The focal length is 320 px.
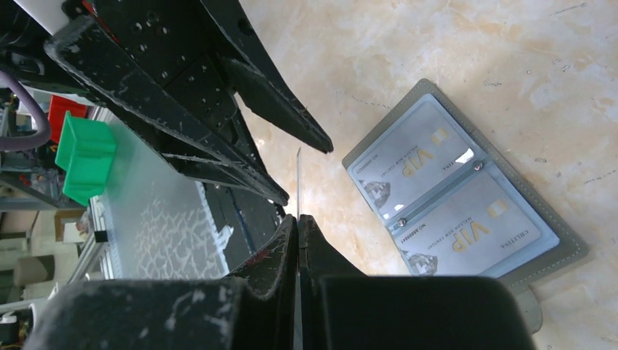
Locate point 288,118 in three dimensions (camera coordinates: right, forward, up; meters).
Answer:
(-0.012, 0.183, 0.034)

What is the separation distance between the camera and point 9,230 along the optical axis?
3711 millimetres

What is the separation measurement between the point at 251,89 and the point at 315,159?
0.152 metres

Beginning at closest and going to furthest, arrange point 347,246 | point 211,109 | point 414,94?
point 211,109
point 414,94
point 347,246

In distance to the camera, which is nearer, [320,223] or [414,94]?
[414,94]

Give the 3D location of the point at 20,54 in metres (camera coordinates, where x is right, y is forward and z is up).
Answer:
(-0.163, 0.176, 0.069)

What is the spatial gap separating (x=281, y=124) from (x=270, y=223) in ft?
0.631

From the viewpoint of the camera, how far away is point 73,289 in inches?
1.31

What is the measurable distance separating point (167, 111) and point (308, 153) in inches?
7.83

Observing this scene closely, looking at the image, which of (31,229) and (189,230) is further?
(31,229)

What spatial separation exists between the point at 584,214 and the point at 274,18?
1.165 ft

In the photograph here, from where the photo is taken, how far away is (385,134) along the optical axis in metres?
0.262

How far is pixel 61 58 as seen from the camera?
12.3cm

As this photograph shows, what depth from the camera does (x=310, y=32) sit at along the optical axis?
339 mm

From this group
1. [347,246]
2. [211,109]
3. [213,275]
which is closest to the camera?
[211,109]

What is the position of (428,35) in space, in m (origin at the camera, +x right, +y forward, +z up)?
(0.097, 0.254, 0.115)

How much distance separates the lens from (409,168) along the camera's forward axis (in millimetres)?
248

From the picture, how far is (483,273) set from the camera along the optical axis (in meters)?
0.202

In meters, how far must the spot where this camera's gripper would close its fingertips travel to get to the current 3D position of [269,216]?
0.225

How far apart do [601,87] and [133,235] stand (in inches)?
27.63

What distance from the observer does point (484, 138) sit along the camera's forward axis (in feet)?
0.726

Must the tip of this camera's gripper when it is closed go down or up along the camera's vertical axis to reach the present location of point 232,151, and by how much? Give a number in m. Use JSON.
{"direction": "up", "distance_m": 0.034}

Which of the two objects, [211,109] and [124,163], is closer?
[211,109]

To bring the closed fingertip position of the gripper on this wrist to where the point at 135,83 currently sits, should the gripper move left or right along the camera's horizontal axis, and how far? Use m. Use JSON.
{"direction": "left", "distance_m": 0.074}

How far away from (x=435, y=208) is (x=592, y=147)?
9.8cm

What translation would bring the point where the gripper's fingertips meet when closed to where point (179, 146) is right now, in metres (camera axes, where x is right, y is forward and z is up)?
(-0.072, 0.034, 0.038)

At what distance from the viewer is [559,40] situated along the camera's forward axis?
198 mm
